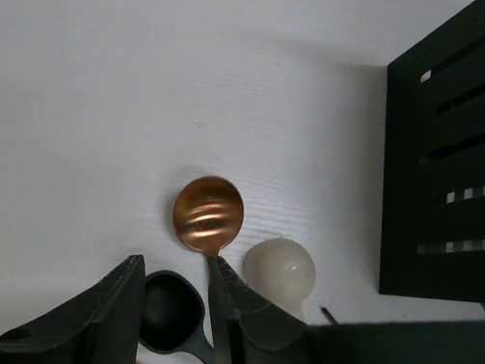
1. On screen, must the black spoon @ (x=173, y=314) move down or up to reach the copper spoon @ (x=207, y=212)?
up
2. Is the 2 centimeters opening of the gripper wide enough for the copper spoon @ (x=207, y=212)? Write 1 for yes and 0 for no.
0
